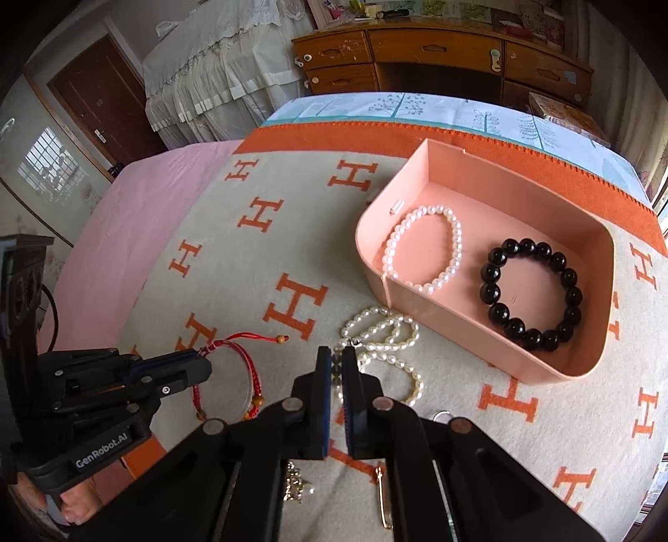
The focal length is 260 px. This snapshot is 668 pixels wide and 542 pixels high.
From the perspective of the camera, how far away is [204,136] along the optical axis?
1305 mm

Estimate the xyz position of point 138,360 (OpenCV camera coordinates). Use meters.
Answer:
(-0.128, 0.048, 0.125)

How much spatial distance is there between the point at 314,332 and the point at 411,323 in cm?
7.0

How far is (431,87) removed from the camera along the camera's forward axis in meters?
0.816

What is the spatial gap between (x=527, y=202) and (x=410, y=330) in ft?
0.463

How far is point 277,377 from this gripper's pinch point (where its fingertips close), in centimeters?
7.1

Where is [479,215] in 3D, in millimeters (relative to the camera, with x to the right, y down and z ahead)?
(122, -60, 185)

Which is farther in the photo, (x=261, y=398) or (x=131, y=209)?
(x=131, y=209)

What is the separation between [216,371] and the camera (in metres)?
0.192

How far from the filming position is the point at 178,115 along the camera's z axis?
1178mm

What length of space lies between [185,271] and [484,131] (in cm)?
40.1

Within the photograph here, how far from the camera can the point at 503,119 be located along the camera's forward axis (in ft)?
0.789

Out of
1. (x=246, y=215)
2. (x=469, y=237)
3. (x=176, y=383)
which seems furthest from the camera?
(x=246, y=215)

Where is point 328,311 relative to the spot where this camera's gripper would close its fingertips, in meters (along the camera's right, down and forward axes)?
(-0.006, -0.019, 0.059)

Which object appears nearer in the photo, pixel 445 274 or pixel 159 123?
pixel 445 274

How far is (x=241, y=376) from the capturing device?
184mm

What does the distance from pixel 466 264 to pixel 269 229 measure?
0.599 feet

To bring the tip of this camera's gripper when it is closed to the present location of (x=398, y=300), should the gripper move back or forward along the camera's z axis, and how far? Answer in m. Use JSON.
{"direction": "forward", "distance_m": 0.025}

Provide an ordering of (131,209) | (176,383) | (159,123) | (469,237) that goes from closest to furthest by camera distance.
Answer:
(176,383) → (469,237) → (131,209) → (159,123)

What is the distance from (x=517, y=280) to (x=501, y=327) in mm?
41

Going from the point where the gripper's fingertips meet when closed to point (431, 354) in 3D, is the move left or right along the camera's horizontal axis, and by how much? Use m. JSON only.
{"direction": "right", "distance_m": 0.062}

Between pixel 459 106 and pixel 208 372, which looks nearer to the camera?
pixel 208 372

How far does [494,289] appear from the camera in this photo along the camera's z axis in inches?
5.70

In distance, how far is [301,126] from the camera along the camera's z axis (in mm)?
329

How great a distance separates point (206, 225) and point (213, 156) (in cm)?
52.6

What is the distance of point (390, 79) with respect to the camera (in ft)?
2.636

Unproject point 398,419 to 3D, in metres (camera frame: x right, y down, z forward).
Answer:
(0.019, 0.039, 0.066)
